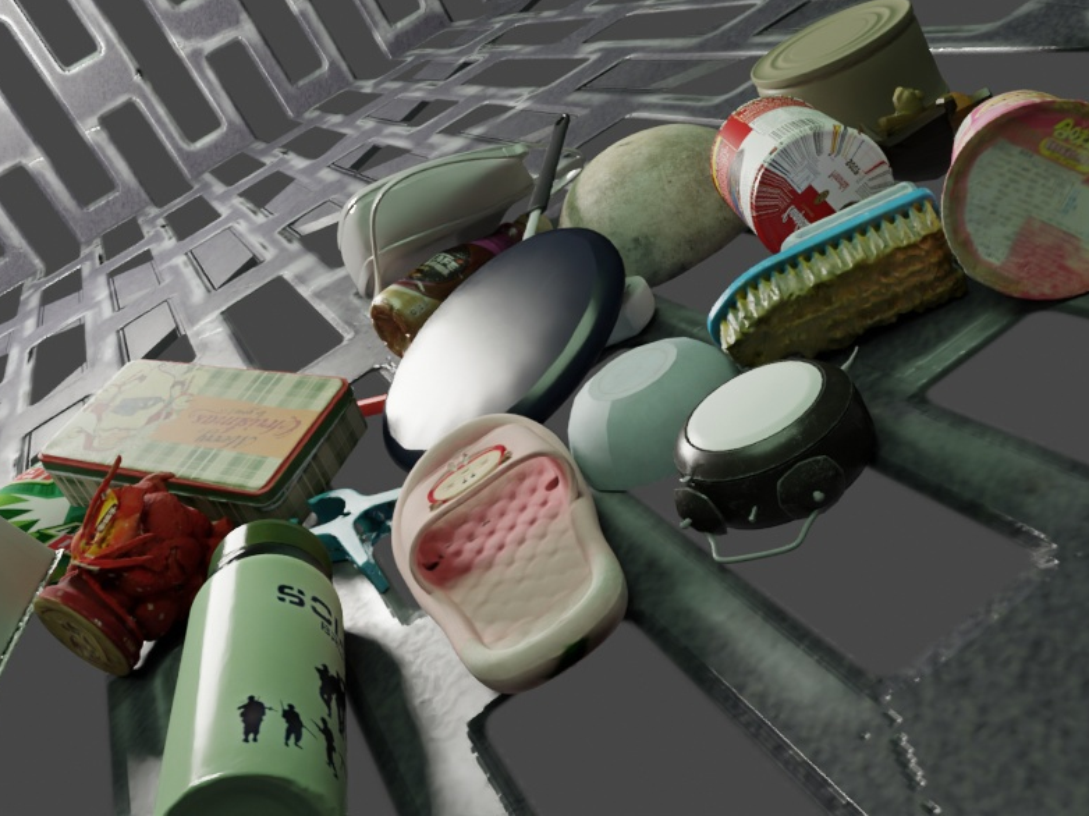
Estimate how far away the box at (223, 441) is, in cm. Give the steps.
Edge pixels: (59, 429), (349, 456)
Actual span ≈ 19.9 cm
Apparent span = √((349 − 59)² + (456 − 429)²) = 291 px
Focal length ≈ 1280 px
Distance from the camera = focal length × actual span ÷ apparent span = 1280 × 19.9 ÷ 291 = 87.5 cm
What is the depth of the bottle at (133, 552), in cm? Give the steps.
Edge pixels: (172, 477), (73, 654)
Actual span ≈ 12.3 cm
Apparent span = √((172 − 73)² + (654 − 477)²) = 203 px
Distance from the camera = focal length × actual span ÷ apparent span = 1280 × 12.3 ÷ 203 = 77.6 cm
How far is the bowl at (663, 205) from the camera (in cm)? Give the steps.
Edge pixels: (559, 225), (716, 133)
Actual span ≈ 13.4 cm
Apparent span = √((716 − 559)² + (225 − 133)²) = 182 px
Distance from the camera = focal length × actual span ÷ apparent span = 1280 × 13.4 ÷ 182 = 94.2 cm
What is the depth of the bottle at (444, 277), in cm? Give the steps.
Edge pixels: (387, 347), (522, 215)
Actual span ≈ 14.9 cm
Apparent span = √((522 − 387)² + (347 − 215)²) = 189 px
Distance from the camera = focal length × actual span ÷ apparent span = 1280 × 14.9 ÷ 189 = 100.9 cm
